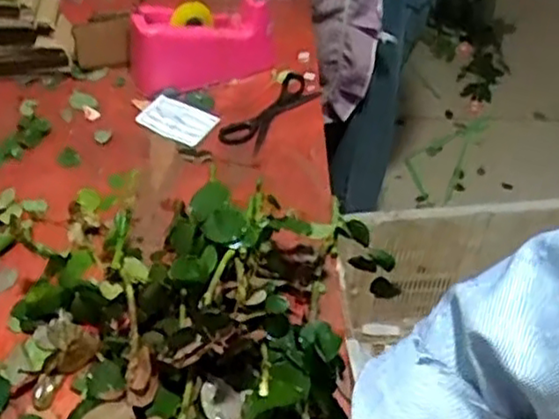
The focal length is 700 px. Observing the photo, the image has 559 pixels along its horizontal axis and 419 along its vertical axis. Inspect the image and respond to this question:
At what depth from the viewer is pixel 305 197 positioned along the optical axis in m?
0.867

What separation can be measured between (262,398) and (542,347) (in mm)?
324

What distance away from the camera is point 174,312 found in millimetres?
686

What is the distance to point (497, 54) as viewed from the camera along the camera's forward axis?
263.5cm

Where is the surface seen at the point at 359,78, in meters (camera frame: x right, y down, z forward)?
(0.153, -0.250, 1.354)

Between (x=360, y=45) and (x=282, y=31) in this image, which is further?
(x=360, y=45)

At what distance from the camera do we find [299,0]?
119.5cm

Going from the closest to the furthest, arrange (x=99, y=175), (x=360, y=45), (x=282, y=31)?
(x=99, y=175)
(x=282, y=31)
(x=360, y=45)

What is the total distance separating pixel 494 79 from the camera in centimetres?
259.7

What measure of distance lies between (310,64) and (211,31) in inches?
7.19

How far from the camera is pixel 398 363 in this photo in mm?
338

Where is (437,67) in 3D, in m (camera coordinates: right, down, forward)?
(0.587, -0.527, 2.630)

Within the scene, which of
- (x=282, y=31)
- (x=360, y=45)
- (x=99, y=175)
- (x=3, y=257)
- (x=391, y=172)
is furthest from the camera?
(x=391, y=172)

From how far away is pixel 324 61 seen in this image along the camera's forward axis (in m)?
1.360

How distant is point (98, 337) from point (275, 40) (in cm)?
60.9

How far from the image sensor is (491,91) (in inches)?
102.35

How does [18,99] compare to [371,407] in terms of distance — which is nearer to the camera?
[371,407]

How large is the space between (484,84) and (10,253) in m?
2.127

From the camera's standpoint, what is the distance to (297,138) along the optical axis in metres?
0.932

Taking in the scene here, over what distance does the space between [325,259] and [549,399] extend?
0.521 meters

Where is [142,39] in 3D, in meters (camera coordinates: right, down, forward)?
(-0.182, -0.226, 0.933)

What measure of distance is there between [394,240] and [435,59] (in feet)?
4.279

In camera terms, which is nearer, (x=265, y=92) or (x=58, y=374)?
(x=58, y=374)
